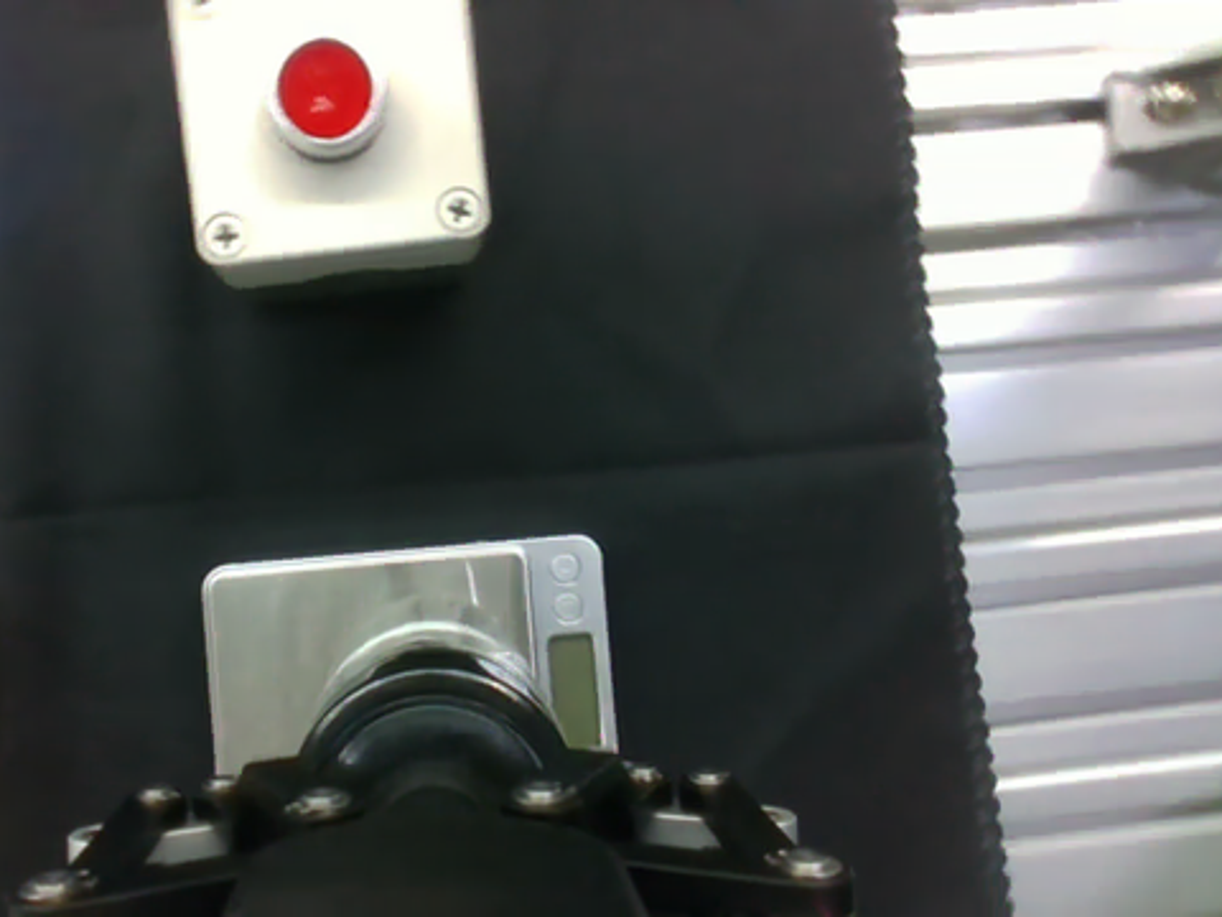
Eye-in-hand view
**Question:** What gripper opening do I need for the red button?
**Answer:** A grasp on the red button requires a jaw opening of about 2.2cm.

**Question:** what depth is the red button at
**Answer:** From the viewpoint of this photo, the red button is 28.0cm away.

